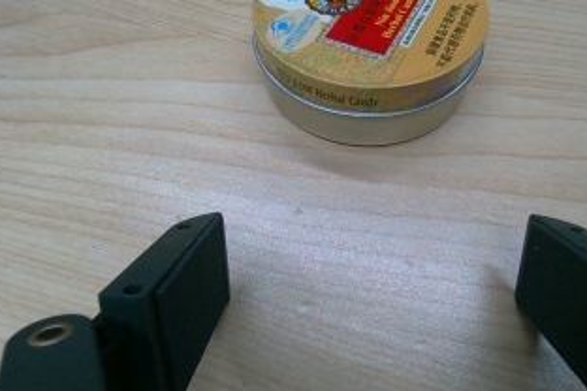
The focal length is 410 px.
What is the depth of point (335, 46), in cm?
11.1
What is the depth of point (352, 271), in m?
0.107
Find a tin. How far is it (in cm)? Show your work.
Pixel: (369, 64)
Edge pixels: (264, 73), (475, 73)
Span in pixels = 475 − 264 = 211 px
Actual span ≈ 6.1 cm
Distance = focal length × actual span / span in pixels = 410 × 6.1 / 211 = 11.9 cm
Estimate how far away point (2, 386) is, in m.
0.050
